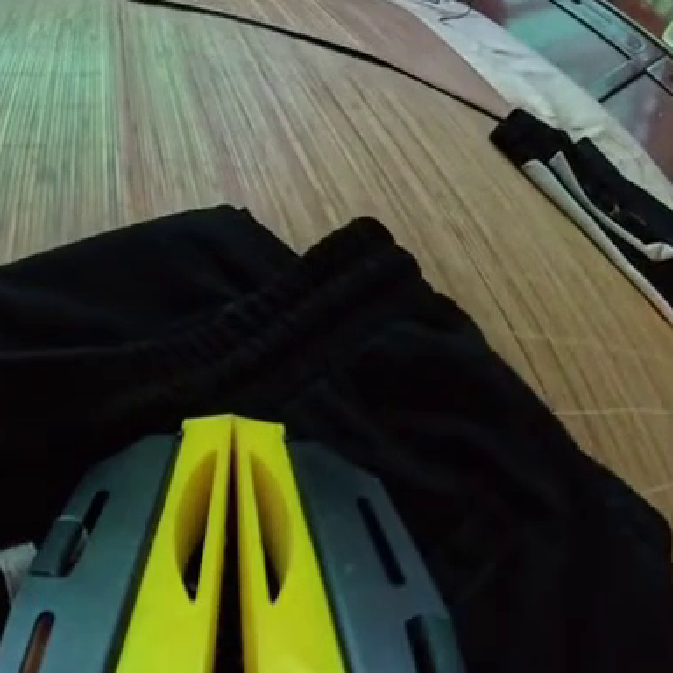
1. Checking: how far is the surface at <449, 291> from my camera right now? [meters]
0.321 meters
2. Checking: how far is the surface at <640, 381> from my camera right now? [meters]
0.402 meters
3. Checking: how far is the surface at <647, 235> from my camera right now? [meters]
0.647 meters
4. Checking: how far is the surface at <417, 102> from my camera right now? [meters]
0.564 meters
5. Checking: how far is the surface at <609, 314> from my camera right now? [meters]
0.451 meters
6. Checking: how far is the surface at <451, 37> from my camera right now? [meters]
1.037 meters
